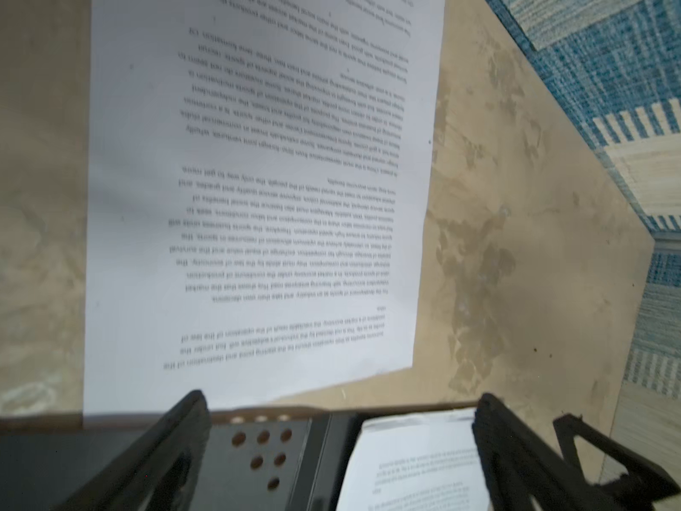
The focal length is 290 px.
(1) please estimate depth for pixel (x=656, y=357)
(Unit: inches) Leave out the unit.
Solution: 21.6
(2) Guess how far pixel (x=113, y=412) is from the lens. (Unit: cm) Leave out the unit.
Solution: 14.3
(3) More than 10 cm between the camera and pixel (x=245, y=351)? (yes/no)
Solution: Yes
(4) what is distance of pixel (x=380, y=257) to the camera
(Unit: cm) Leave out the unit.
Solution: 21.1
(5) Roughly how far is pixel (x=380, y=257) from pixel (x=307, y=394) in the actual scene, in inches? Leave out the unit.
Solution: 4.0
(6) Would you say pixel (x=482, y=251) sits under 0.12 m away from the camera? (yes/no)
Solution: No
